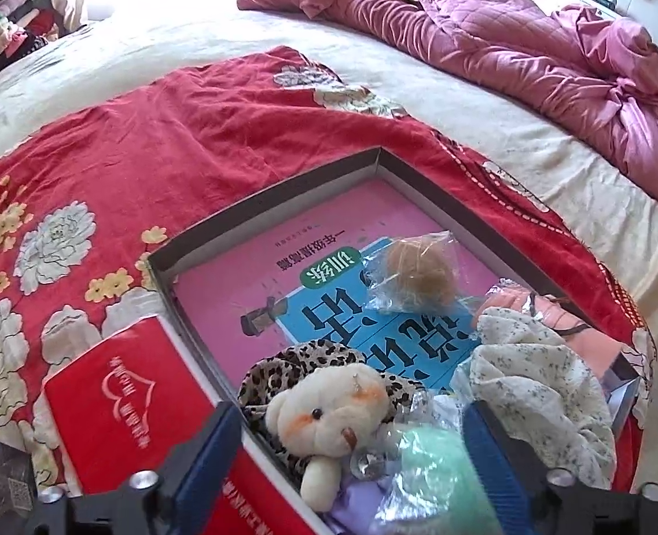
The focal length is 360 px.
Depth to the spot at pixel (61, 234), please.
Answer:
0.28 metres
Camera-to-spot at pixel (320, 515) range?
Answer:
0.13 metres
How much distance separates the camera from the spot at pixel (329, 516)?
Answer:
0.13 metres
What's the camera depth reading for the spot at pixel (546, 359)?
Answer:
0.13 metres
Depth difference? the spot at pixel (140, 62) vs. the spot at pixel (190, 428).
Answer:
0.46 metres
